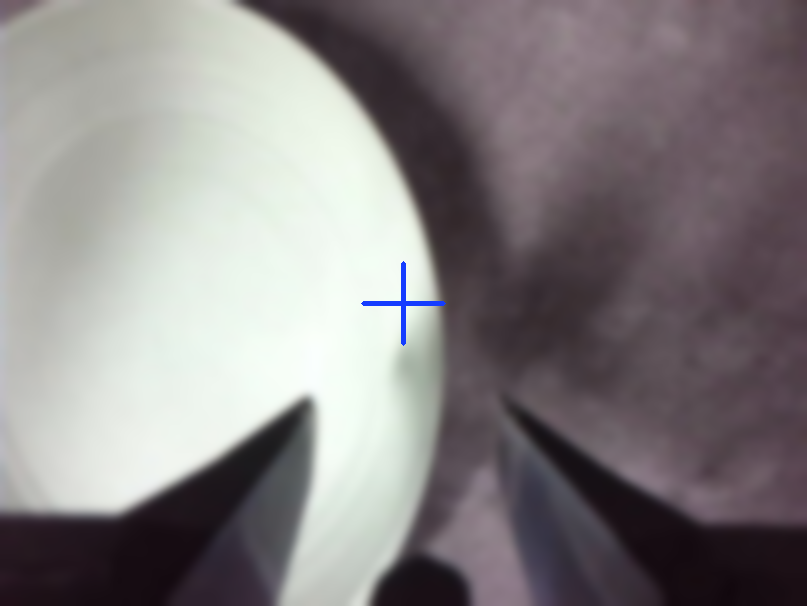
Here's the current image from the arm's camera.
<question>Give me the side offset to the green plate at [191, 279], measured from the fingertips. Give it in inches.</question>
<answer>left 2.8</answer>
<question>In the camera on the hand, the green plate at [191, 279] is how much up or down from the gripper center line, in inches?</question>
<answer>up 0.5</answer>
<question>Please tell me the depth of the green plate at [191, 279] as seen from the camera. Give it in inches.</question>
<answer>7.1</answer>
